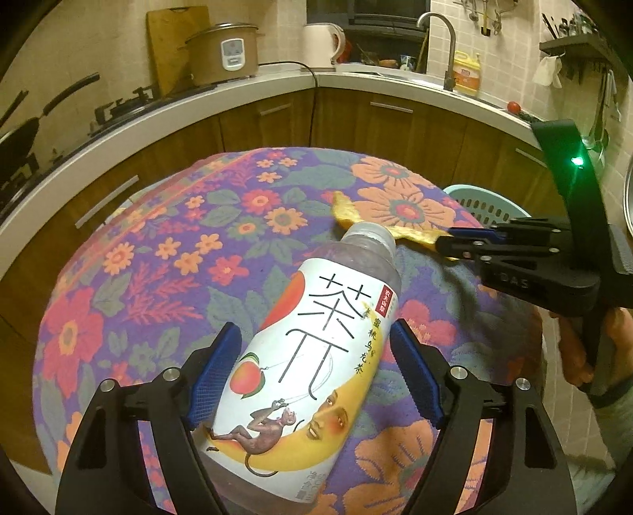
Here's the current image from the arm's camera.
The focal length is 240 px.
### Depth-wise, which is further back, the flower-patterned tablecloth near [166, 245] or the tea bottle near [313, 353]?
The flower-patterned tablecloth is deeper.

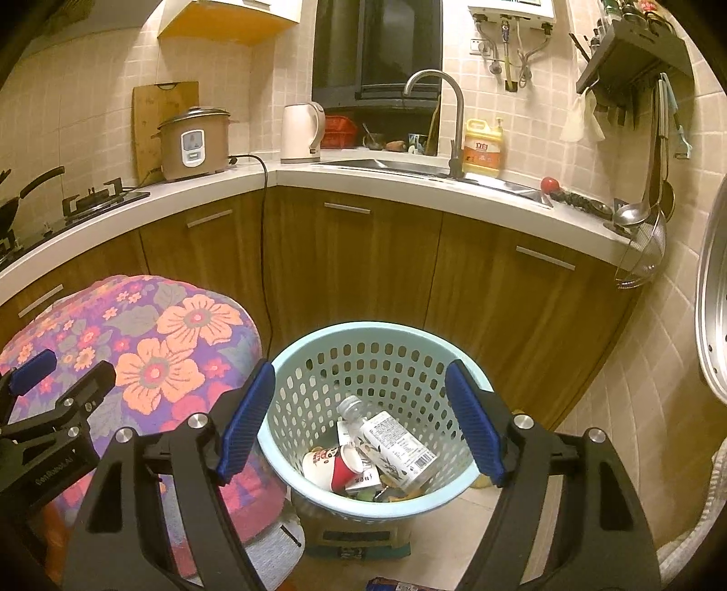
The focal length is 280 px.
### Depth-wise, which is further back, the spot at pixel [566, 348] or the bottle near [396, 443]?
The spot at pixel [566, 348] is deeper.

